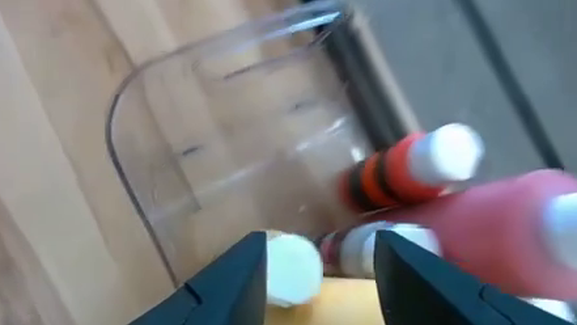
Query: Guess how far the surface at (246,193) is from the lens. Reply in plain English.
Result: Close to 26.6 cm.
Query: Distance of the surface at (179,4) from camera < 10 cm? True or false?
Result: false
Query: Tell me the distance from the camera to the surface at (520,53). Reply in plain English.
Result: Roughly 153.3 cm from the viewpoint.
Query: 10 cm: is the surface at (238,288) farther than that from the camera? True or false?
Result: false
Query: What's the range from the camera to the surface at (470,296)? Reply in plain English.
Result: I'd estimate 7.0 cm.
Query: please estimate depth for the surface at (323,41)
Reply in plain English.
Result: Depth: 30.8 cm.
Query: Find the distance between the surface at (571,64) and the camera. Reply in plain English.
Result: It's roughly 159.4 cm from the lens.
